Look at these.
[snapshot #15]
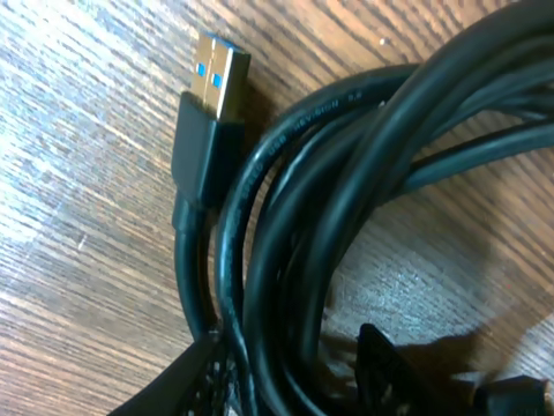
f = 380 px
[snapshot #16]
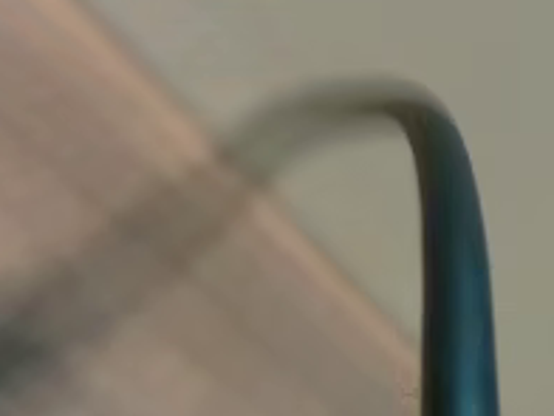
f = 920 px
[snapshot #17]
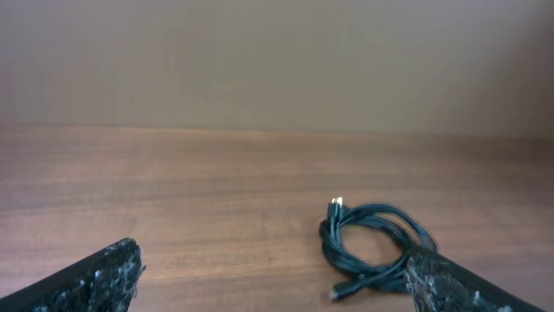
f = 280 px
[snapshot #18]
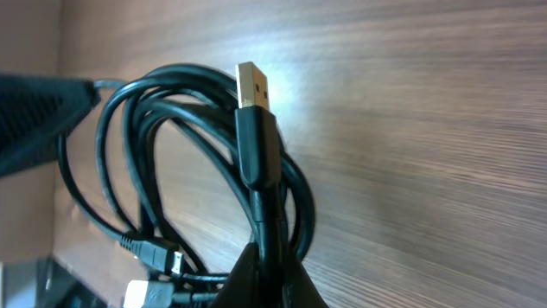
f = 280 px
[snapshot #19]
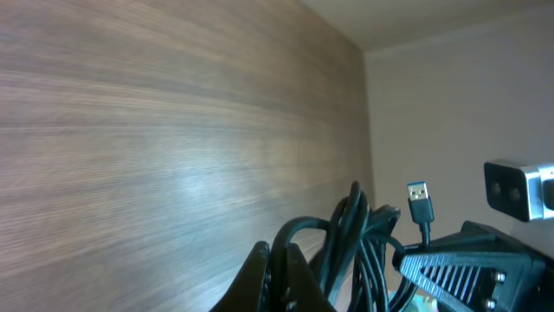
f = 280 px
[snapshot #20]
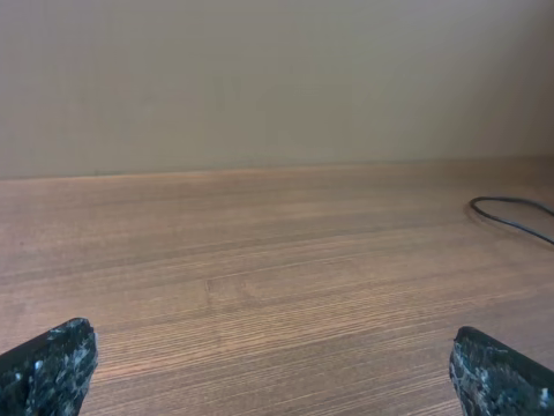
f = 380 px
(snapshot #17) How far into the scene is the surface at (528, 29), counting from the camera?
0.647 meters
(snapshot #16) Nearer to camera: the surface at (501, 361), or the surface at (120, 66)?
The surface at (120, 66)
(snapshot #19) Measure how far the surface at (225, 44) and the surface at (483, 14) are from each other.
0.710 meters
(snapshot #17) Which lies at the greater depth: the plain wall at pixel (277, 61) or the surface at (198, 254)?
The plain wall at pixel (277, 61)
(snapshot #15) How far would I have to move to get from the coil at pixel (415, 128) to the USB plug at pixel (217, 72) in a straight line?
0.036 meters
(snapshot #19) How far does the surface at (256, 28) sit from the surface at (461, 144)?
0.664 meters
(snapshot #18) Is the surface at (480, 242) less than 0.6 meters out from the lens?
Yes
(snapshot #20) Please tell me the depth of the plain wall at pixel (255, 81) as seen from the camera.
0.591 meters
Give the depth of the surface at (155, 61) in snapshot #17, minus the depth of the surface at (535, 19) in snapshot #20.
-0.163 meters
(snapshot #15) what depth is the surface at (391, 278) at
0.104 meters
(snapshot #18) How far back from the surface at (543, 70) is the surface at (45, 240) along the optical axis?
0.549 meters
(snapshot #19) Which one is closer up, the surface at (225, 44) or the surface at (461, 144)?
The surface at (225, 44)
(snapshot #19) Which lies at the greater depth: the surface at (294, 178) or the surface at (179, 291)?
The surface at (294, 178)
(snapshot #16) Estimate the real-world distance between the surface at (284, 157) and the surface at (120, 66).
0.109 meters
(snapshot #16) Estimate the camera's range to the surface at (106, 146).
0.540 meters
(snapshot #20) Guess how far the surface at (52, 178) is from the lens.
0.554 meters
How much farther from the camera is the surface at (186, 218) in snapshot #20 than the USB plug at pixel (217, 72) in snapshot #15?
0.421 meters
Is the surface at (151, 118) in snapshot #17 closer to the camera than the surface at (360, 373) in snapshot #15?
No
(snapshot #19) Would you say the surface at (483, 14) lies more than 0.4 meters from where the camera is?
Yes
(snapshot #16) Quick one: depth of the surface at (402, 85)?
0.528 meters
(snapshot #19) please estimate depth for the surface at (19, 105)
0.216 meters
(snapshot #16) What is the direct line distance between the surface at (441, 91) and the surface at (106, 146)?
0.189 meters
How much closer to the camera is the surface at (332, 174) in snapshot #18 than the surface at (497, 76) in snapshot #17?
0.371 meters
